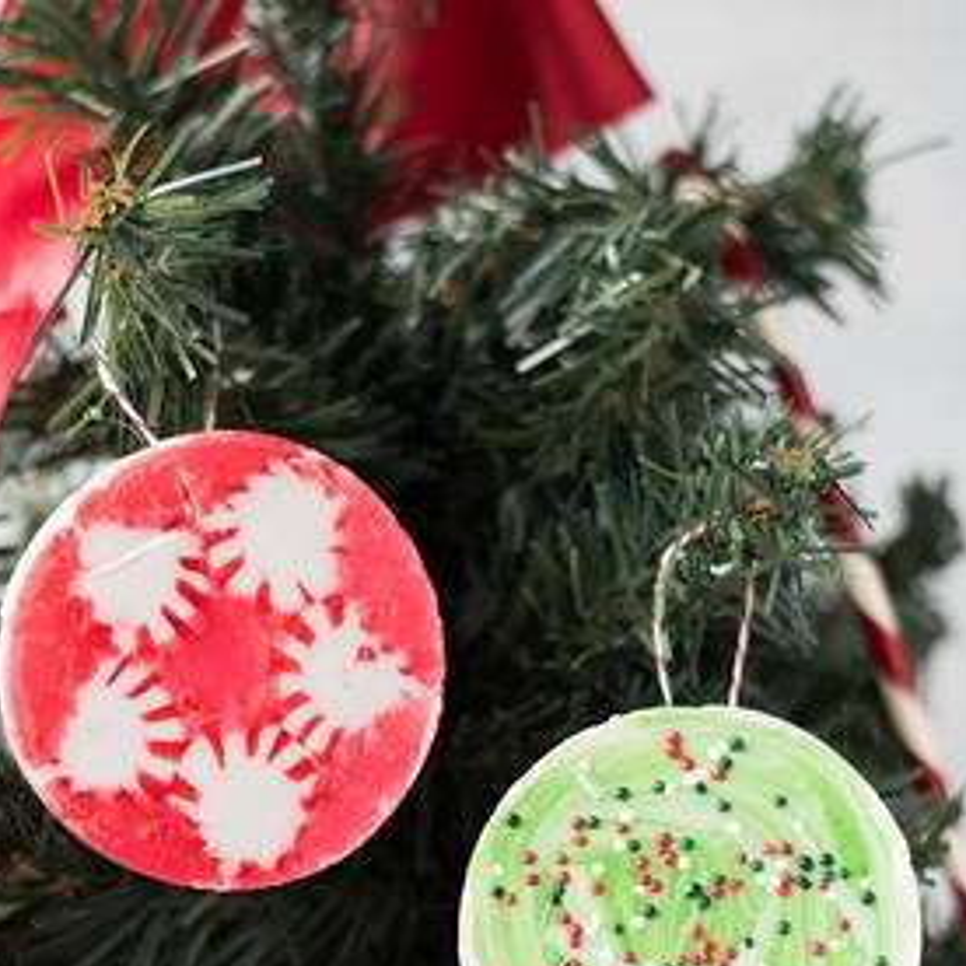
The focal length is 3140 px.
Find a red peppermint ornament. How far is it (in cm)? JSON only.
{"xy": [222, 663], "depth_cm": 50.7}
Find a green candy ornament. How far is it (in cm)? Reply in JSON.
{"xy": [691, 925], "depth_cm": 50.9}
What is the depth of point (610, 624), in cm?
53.4
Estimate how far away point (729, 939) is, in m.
0.508
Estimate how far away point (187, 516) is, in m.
0.502
